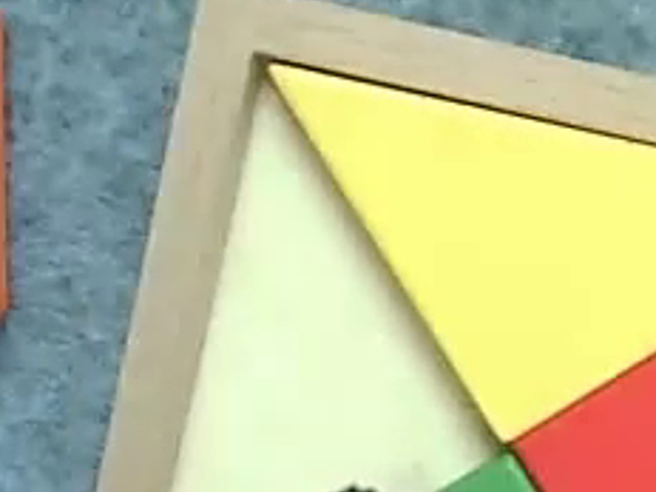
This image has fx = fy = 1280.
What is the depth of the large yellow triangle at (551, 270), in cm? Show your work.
Physical size ≈ 4.7 cm
Edge pixels: (515, 436), (582, 131)
Size in pixels = √((582 - 515)² + (436 - 131)²) = 312 px
Depth = focal length · physical size / size in pixels = 1280 · 4.7 / 312 = 19.3 cm
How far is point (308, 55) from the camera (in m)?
0.193
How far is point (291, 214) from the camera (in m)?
0.200
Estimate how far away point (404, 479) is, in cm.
20.1
